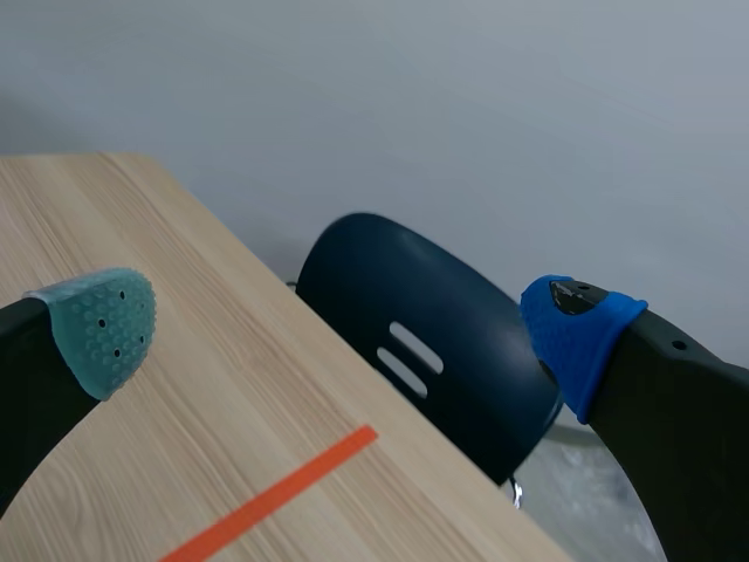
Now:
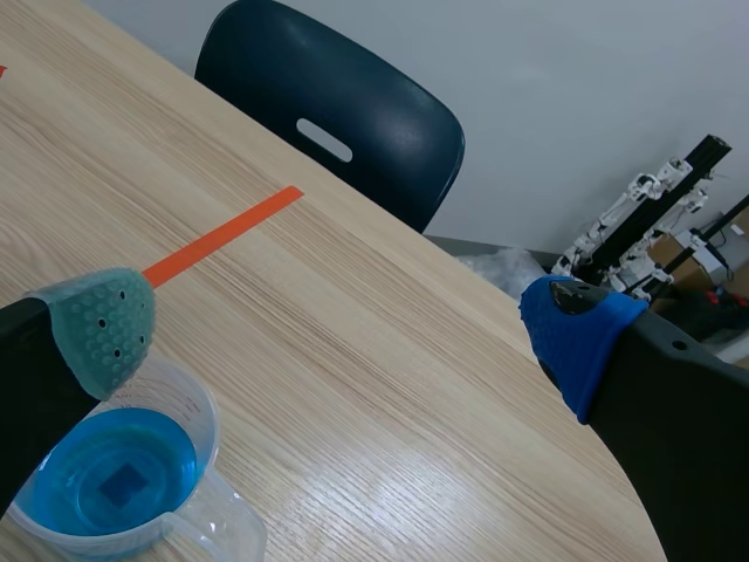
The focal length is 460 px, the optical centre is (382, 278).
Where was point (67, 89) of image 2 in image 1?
[175, 308]
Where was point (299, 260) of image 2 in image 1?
[357, 534]
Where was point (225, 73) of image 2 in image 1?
[327, 275]
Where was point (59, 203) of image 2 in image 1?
[126, 445]
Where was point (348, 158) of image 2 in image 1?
[439, 369]
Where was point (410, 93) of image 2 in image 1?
[509, 313]
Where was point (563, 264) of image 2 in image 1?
hidden
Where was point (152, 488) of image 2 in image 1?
out of view
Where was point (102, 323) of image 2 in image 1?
on the gripper
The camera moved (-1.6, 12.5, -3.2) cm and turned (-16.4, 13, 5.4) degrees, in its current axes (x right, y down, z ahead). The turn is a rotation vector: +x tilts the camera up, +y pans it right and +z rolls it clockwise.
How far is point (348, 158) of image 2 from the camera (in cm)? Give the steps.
In image 1: (439, 369)
Lens distortion: small
Without the rotation = (439, 369) rotated by (16.4, -13, -5.4) degrees = (336, 235)
Shift in y = 235 - 158 = 77 px
Pixels from centre = 235 - 278 = -43 px
Depth = (focal length × move down - pixels from centre × move ahead) / shift = (460 × 12.5 - (-43) × (-3.2)) / 77 = (5750 - 137.6) / 77 = 5612.4 / 77 = 72.9 cm
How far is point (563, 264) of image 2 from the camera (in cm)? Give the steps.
In image 1: hidden, so can't triangulate
Estimated depth ≈ 181.7 cm
